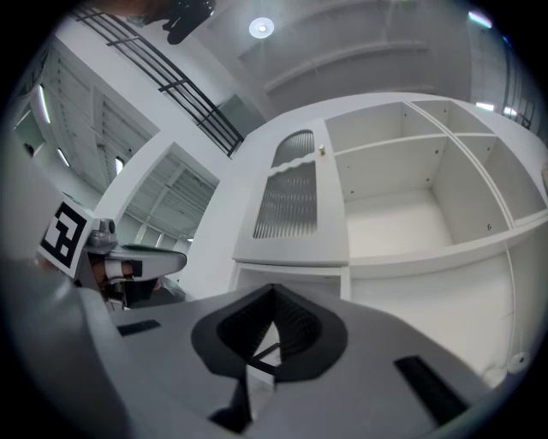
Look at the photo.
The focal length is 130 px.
Depth of the spot at x=172, y=165 from the viewer? Tell me briefly. It's roughly 5.2 ft from the lens.
Please report the distance between the lens and the spot at x=241, y=105. Tell me briefly. Maybe 9.4 ft.
Quick sanity check: the spot at x=363, y=252 more than 0.6 ft out from the camera? Reply YES or NO. YES
What distance is the spot at x=290, y=108 from the camera at? Tell me briefly. Looks like 11.7 ft.
how far away is the spot at x=331, y=197 from the spot at x=172, y=165
Tell me briefly. It comes to 7.5 ft.
